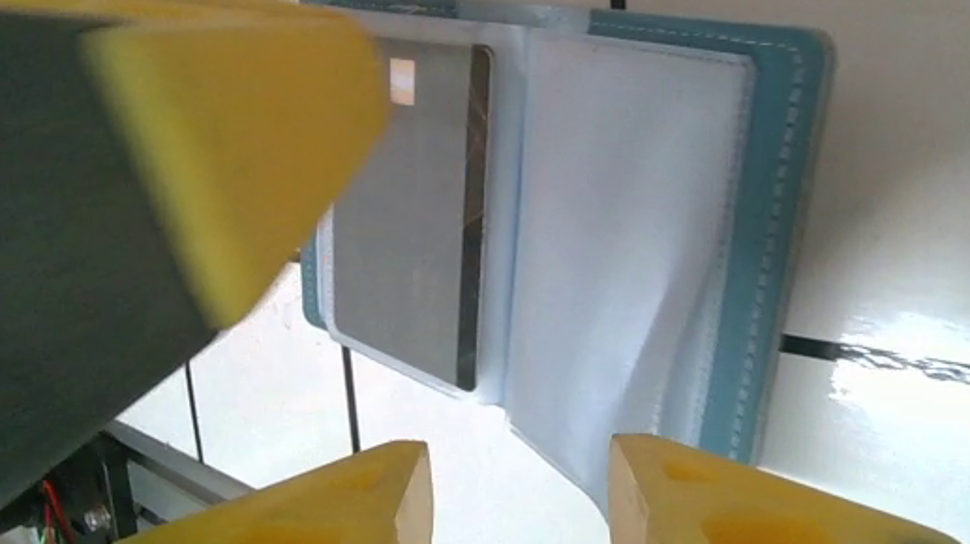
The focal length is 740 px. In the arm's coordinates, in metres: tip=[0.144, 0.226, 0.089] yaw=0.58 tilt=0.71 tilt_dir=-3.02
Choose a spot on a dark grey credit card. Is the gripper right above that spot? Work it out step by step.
Dark grey credit card: at (406, 220)
Spot straight below the gripper: (747, 311)
Offset right in the picture ≈ -0.086 m
Offset up in the picture ≈ 0.013 m
Picture right, in the arm's axes = (cos(yaw), sin(yaw)) = (cos(0.58), sin(0.58)) = (0.836, 0.548)
Picture up, in the arm's axes = (-sin(yaw), cos(yaw)) = (-0.548, 0.836)
Move = offset right × picture right + offset up × picture up = -0.086 × (0.836, 0.548) + 0.013 × (-0.548, 0.836) = (-0.079, -0.036) m
New position = tip + move = (0.144, 0.226) + (-0.079, -0.036) = (0.065, 0.190) m
Length of the move = √((-0.079)² + (-0.036)²) = 0.087 m
Lined up (within 0.02 m)? 0.087 ≥ 0.02, so no
